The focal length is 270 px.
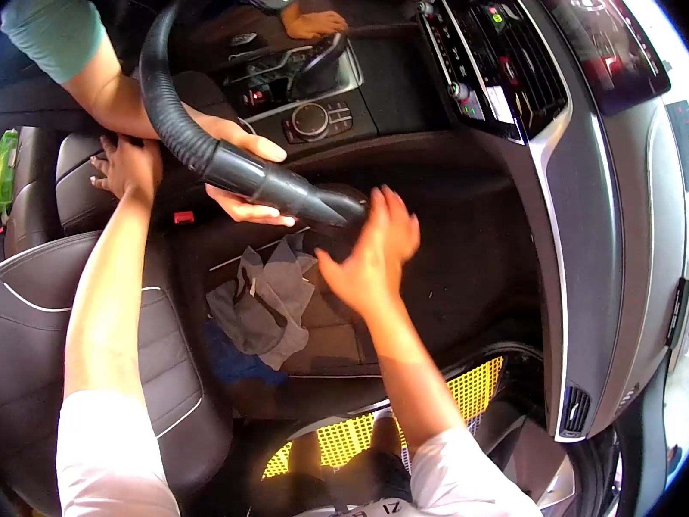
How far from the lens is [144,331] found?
0.390 meters

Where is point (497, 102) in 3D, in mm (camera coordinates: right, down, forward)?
(200, -197, 258)

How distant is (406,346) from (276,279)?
281 millimetres

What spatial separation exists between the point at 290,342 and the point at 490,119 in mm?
530

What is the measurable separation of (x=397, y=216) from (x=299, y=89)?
0.270 metres

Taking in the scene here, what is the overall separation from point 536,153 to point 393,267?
0.235 m

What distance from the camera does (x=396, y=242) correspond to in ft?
1.081

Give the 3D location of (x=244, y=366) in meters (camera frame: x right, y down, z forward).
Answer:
(-0.222, 0.244, 0.532)

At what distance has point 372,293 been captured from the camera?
321 mm

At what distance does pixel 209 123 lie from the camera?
238 millimetres

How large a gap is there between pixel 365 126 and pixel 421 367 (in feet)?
1.184

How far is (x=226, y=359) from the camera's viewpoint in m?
0.526

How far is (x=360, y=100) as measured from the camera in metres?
0.377

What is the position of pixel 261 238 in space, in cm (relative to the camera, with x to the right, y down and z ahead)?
(-17.1, -4.1, 52.9)

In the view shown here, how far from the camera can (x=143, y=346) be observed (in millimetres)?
385

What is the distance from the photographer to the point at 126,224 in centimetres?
23.2

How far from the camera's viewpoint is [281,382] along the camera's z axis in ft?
1.846

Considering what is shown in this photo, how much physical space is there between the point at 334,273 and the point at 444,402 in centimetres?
23.0
